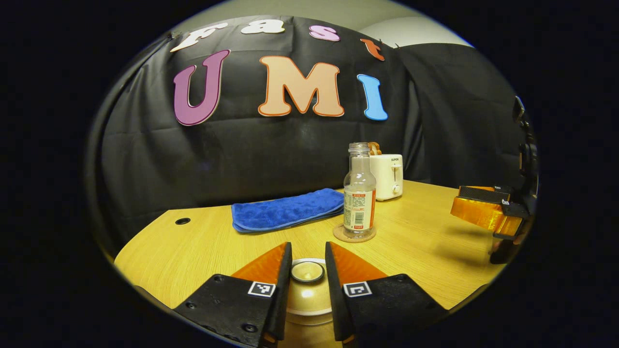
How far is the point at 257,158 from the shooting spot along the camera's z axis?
1.744ft

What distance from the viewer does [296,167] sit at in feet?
1.93

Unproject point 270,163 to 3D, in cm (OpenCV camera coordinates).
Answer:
(-13.8, -6.4, 55.1)

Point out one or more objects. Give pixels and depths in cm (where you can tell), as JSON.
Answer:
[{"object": "pale teacup lid", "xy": [307, 296]}, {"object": "bottle", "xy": [359, 200], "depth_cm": 25.3}]

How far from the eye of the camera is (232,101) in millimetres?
446

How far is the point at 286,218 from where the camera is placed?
1.190 feet

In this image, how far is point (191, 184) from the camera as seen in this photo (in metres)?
0.46

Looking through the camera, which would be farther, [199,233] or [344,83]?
[344,83]

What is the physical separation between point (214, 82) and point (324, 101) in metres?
0.45

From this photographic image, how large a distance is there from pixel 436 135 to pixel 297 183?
761 mm

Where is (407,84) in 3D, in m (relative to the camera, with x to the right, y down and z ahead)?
(0.626, -0.673, 0.649)

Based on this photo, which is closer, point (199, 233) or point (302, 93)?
point (199, 233)

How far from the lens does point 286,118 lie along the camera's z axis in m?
0.53

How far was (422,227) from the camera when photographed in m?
0.27

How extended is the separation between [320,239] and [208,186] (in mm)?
457

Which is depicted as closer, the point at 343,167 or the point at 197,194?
the point at 197,194

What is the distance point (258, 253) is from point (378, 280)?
24.0 cm

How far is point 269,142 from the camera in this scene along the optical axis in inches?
20.98
